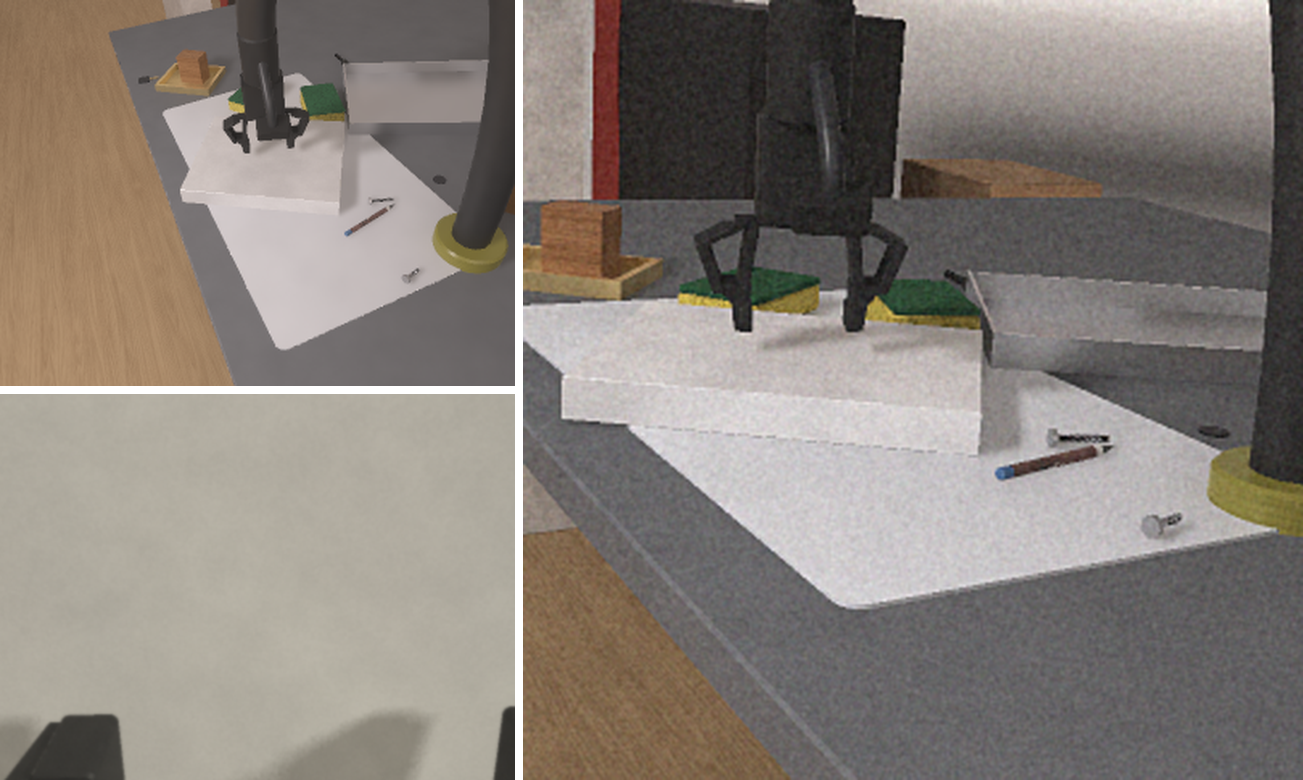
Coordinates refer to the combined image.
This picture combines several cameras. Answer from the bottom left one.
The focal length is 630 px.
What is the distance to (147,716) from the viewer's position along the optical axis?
12.0 cm

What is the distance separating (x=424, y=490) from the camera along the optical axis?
0.099 metres

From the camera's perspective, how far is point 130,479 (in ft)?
0.325

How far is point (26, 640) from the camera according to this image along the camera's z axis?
0.113 metres

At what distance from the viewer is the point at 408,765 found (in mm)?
125

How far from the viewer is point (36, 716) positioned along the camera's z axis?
0.398 feet

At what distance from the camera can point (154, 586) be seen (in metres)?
0.108

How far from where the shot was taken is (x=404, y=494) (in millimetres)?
99

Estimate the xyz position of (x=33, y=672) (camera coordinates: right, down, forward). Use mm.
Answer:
(-41, 16, 116)

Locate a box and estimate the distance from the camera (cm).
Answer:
(269,564), 10.5 cm

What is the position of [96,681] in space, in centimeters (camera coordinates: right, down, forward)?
(-3.0, 1.8, 11.7)
